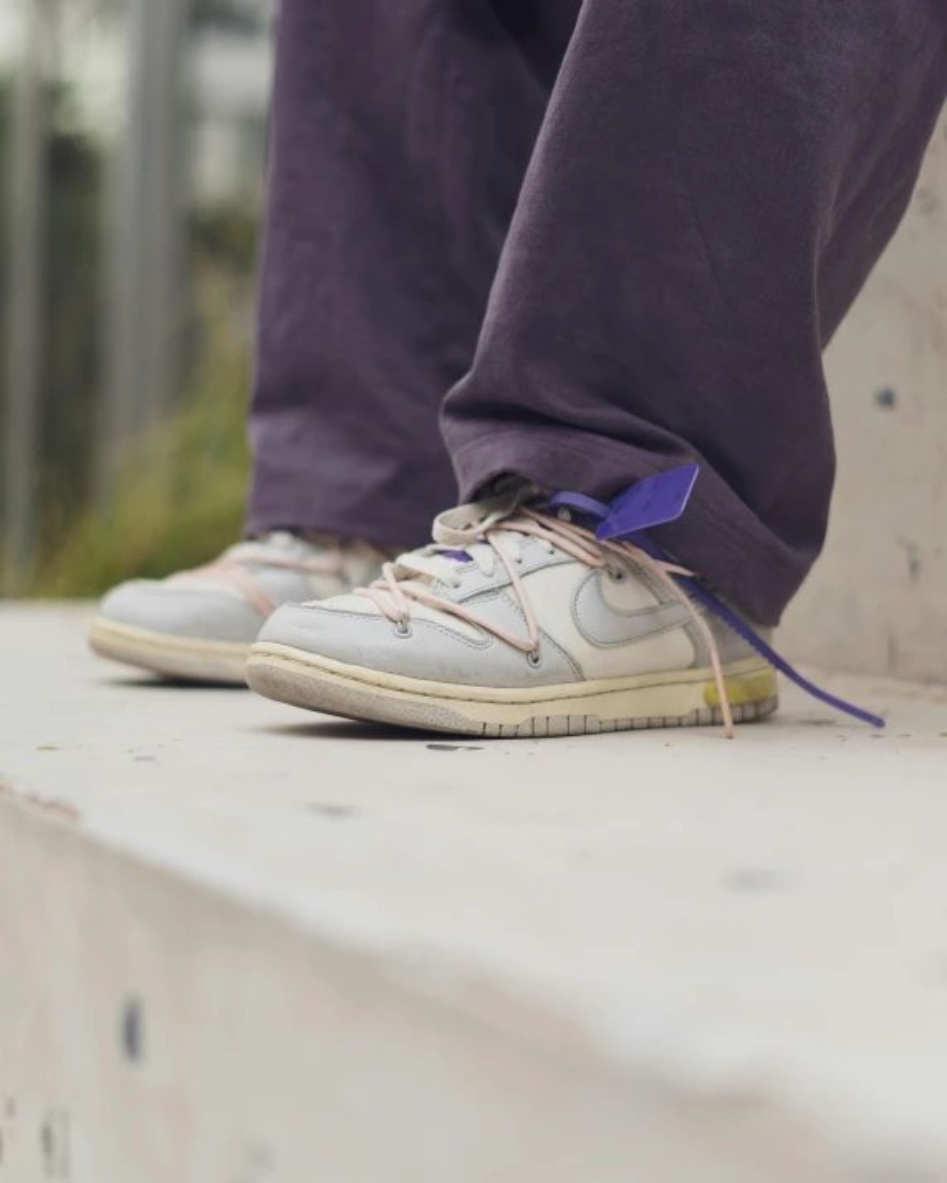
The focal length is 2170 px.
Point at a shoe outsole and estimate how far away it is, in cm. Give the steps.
Location: (495, 718)
Edges: (252, 689), (769, 713)
Span in the image = sqrt((769 - 252)^2 + (713 - 689)^2) = 518 px
Actual span ≈ 26.9 cm
Distance from the camera = focal length * actual span / span in the image = 2170 * 26.9 / 518 = 112.7 cm
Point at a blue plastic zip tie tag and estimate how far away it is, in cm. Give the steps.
Location: (649, 503)
Edges: (596, 535), (699, 472)
Span in the image = sqrt((699 - 596)^2 + (535 - 472)^2) = 121 px
Actual span ≈ 6.3 cm
Distance from the camera = focal length * actual span / span in the image = 2170 * 6.3 / 121 = 113.0 cm
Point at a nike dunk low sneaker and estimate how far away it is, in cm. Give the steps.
Location: (520, 637)
Edges: (262, 632), (764, 642)
Span in the image = sqrt((764 - 262)^2 + (642 - 632)^2) = 502 px
Actual span ≈ 26.9 cm
Distance from the camera = focal length * actual span / span in the image = 2170 * 26.9 / 502 = 116.3 cm
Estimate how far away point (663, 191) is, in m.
1.13
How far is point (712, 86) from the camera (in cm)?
112.0
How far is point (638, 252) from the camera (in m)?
1.14
